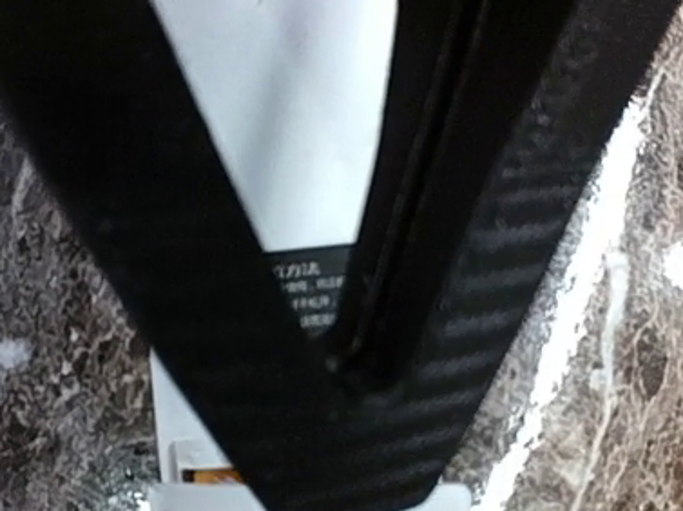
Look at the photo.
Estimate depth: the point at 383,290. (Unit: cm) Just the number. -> 5.2
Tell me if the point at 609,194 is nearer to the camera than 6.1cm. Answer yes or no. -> No.
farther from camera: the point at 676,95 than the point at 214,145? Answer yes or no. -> Yes.
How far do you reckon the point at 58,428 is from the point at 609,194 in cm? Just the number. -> 13.5
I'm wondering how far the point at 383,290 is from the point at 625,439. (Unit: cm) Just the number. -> 10.4
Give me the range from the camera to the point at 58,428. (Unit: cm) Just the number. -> 12.6
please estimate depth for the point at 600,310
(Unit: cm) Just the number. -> 12.9
